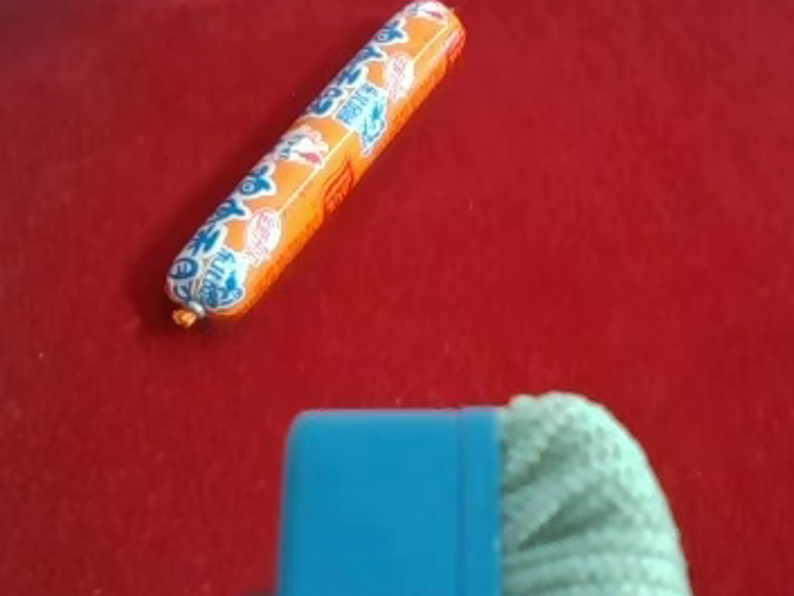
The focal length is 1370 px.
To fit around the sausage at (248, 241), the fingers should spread 28 mm.
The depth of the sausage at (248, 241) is 425 mm.
